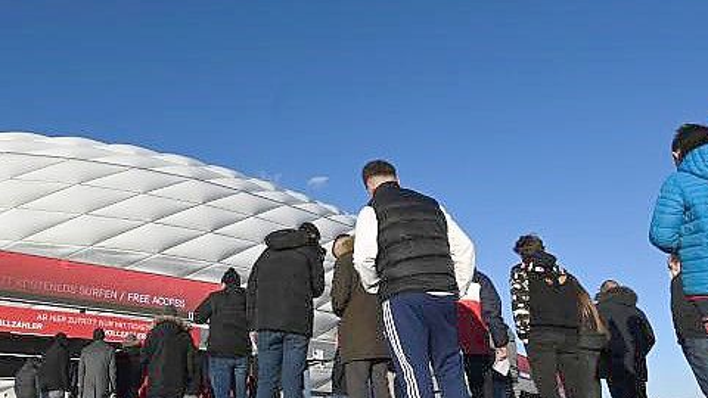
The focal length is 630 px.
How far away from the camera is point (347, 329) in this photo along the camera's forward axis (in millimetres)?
4168

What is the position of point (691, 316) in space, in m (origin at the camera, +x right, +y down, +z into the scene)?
(2.62, 0.93, 5.12)

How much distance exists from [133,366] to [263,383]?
15.5 ft

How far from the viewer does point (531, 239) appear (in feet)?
15.5

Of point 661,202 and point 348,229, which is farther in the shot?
point 348,229

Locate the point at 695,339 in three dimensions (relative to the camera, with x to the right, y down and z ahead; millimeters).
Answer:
(2658, 1115, 5117)

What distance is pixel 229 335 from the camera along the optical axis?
510 centimetres

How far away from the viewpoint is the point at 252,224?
25.3 metres

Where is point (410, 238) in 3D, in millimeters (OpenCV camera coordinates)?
(280, 203, 3224)

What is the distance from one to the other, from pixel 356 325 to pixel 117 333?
1061 cm

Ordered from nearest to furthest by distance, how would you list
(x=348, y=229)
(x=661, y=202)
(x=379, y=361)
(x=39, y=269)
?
1. (x=661, y=202)
2. (x=379, y=361)
3. (x=39, y=269)
4. (x=348, y=229)

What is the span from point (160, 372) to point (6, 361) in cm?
1217

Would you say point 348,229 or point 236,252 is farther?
point 348,229

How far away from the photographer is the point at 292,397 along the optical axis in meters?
4.20

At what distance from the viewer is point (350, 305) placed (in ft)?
13.7

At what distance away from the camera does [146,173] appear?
26.0m

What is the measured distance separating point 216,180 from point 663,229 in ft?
84.1

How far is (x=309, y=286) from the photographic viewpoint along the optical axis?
443cm

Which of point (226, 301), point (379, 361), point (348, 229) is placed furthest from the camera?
point (348, 229)

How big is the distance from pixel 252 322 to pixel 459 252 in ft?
5.31

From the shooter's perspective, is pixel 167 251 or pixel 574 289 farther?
pixel 167 251

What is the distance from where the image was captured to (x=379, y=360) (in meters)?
4.08

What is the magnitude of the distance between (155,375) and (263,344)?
94.8 inches
